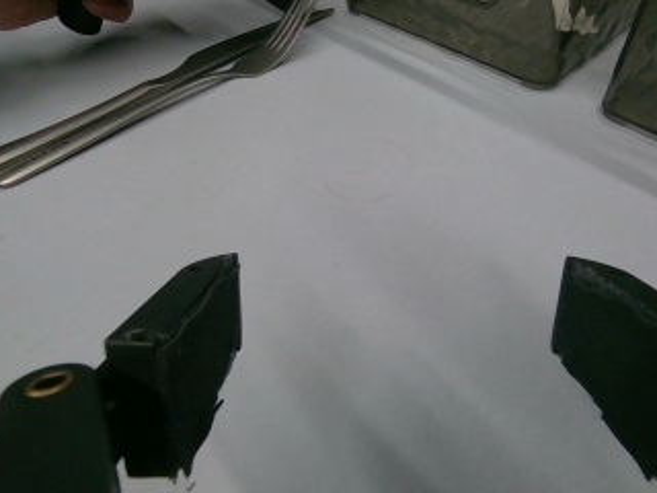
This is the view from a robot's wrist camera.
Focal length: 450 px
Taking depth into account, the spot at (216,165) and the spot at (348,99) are 74 mm apart.
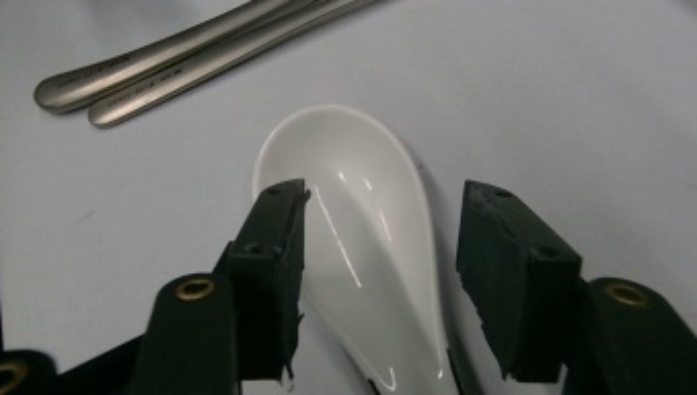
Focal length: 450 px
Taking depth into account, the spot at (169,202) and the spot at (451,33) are 109 mm apart.
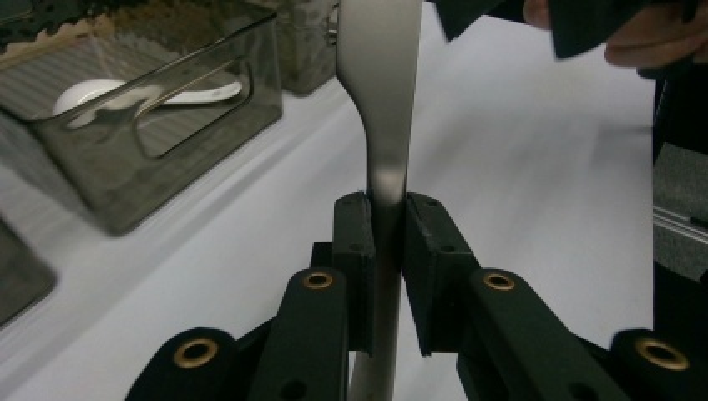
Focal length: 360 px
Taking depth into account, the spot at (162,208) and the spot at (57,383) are 98 mm apart.
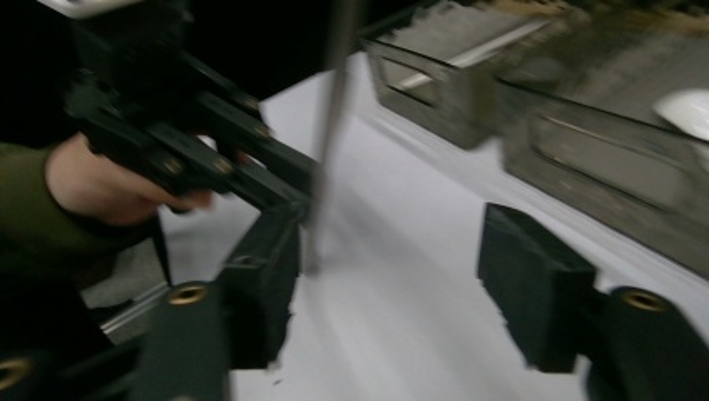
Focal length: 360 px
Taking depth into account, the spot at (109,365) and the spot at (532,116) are 234 mm apart.
